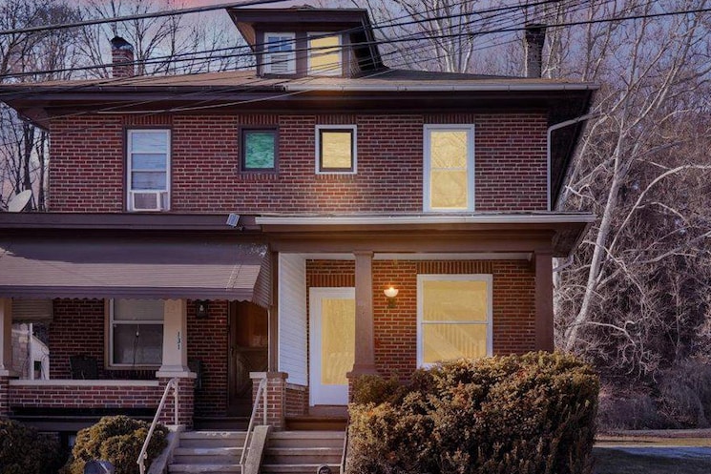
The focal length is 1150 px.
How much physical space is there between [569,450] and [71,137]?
10.6m

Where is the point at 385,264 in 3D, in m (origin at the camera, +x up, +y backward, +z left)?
(-0.50, -20.66, -0.53)

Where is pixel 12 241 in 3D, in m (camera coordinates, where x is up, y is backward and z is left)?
(-0.08, -19.29, 5.71)

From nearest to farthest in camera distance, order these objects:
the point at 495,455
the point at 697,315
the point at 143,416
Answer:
the point at 495,455 → the point at 143,416 → the point at 697,315

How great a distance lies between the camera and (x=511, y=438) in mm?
15886

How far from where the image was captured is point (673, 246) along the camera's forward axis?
38607 mm

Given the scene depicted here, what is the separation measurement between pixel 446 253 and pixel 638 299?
1873 centimetres

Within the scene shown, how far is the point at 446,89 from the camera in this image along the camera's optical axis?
19748mm

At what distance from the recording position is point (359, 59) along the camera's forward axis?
893 inches

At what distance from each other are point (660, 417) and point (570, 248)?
18.9 m

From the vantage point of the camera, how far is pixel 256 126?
20.7m

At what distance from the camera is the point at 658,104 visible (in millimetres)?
32635

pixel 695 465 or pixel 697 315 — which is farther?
pixel 697 315

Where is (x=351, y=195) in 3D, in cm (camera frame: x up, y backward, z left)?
(75, -2044, 7)

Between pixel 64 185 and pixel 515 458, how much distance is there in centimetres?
982

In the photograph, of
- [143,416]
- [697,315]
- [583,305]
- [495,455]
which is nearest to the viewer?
[495,455]

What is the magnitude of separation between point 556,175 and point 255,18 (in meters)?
7.20

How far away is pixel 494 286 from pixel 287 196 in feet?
13.2

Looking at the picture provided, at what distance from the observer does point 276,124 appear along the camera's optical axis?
20.7 m

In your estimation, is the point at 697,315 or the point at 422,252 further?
the point at 697,315

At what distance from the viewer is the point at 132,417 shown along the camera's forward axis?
60.9ft

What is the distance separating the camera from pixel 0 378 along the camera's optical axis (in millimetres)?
18581

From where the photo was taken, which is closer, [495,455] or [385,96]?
[495,455]
